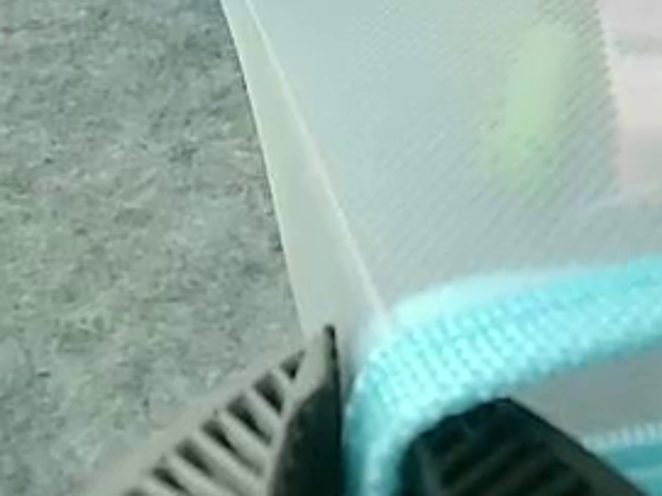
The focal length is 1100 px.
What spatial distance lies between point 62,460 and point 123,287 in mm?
38

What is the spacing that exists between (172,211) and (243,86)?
37 mm

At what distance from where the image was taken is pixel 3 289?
0.783ft

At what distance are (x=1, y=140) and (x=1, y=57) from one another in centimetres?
2.7

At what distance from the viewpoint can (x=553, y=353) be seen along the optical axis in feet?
0.361

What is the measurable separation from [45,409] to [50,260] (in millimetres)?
35

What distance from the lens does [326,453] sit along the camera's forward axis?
120 mm

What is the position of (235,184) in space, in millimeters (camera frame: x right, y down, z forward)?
(-21, -14, 246)

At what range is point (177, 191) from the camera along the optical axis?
0.809 ft

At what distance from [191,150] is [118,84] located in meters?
0.030

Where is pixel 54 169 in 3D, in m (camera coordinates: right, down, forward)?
(-0.061, -0.018, 0.256)

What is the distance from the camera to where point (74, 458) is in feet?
0.703

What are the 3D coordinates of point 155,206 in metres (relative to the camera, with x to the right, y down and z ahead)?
(-0.038, -0.009, 0.245)

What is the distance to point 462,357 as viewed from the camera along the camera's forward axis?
0.364ft

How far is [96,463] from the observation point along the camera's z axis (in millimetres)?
213

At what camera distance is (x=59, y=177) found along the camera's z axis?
254 millimetres

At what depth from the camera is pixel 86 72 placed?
0.272 metres
